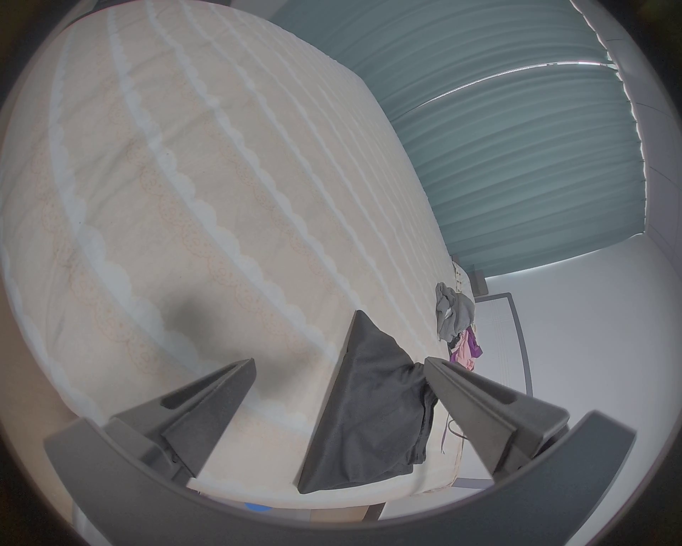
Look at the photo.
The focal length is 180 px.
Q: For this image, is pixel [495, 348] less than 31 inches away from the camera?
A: no
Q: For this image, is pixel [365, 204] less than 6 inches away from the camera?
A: no
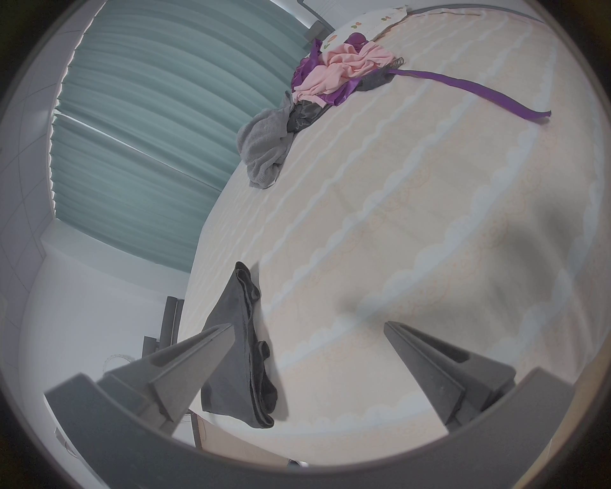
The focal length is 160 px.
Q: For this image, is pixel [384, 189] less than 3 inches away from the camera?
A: no
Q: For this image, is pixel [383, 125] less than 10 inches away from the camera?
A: yes
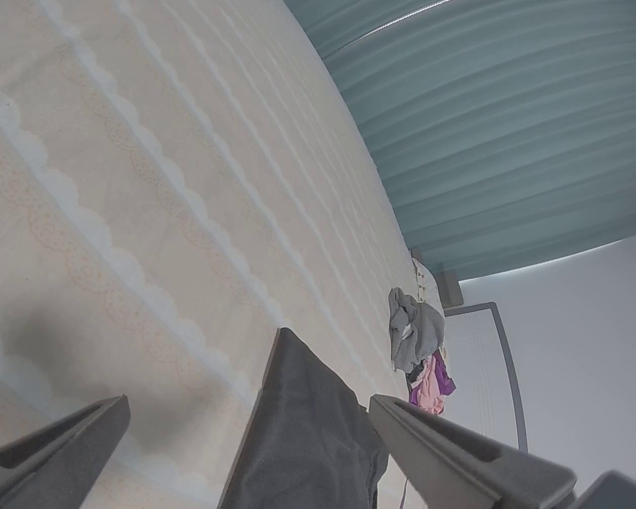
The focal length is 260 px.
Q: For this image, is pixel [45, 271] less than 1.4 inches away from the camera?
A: no
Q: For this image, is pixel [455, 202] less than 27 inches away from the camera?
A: no
